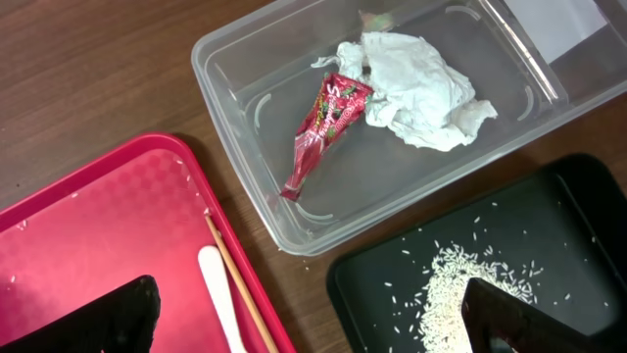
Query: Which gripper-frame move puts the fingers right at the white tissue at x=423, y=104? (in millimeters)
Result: right 97 millimetres; up 13 millimetres; forward 204 millimetres
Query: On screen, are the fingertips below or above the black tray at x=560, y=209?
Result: below
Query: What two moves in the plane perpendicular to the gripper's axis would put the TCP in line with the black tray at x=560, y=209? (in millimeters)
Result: right 246 millimetres; down 88 millimetres
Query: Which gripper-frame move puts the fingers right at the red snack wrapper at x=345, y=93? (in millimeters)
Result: right 33 millimetres; up 14 millimetres; forward 250 millimetres
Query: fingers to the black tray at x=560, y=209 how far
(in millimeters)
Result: 329 millimetres
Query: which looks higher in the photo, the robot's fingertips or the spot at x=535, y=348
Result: the robot's fingertips
